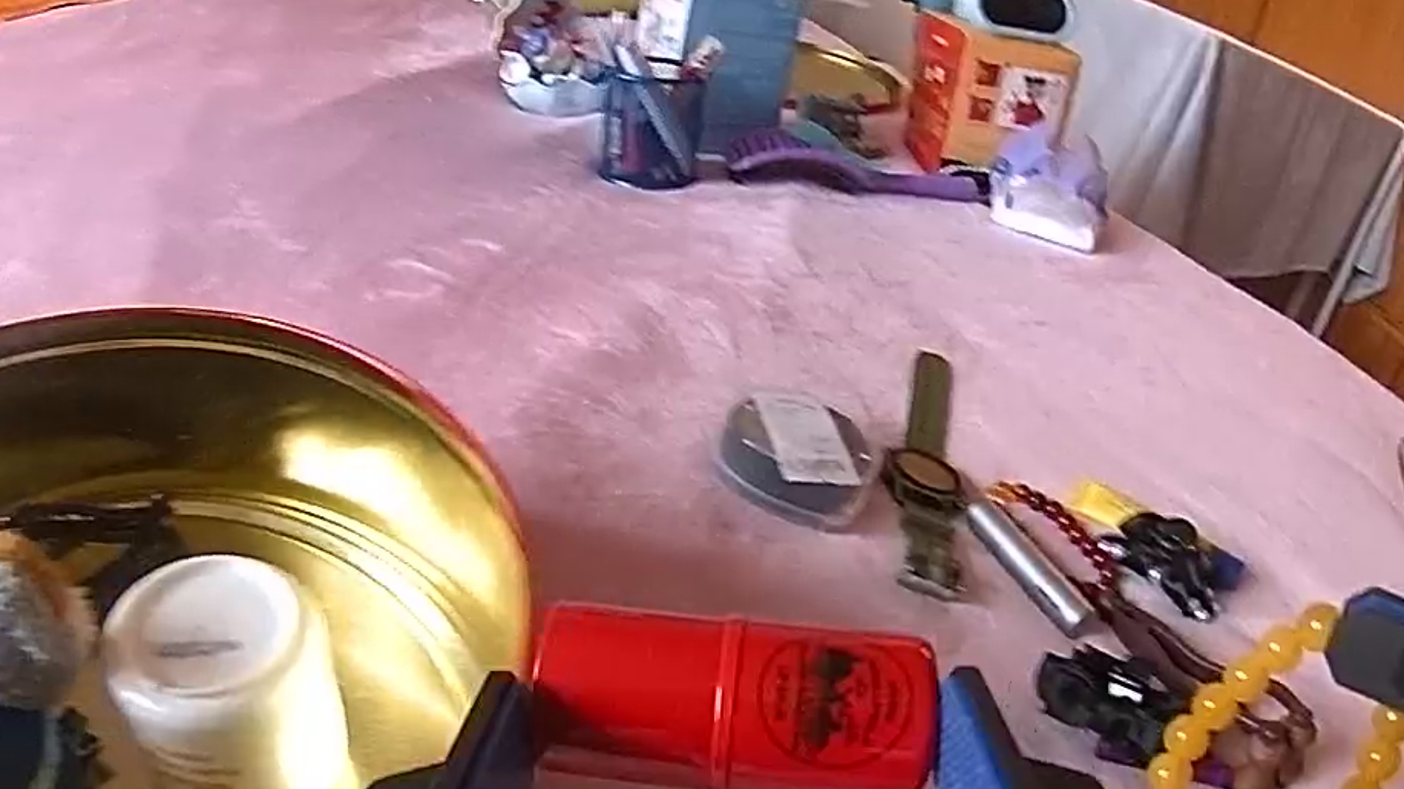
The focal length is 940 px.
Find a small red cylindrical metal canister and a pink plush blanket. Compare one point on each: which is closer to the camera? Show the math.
Small red cylindrical metal canister: pixel (731, 708), depth ≈ 11.7 cm
Pink plush blanket: pixel (279, 222), depth ≈ 51.7 cm
Depths: 11.7 < 51.7
Closer: small red cylindrical metal canister
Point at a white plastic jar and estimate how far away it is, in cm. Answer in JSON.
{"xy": [221, 684], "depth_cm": 19.2}
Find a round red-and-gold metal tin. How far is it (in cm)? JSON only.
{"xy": [433, 438], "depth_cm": 26.4}
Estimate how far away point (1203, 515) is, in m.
0.484
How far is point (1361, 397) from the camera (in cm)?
67.4
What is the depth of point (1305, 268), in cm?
155.4
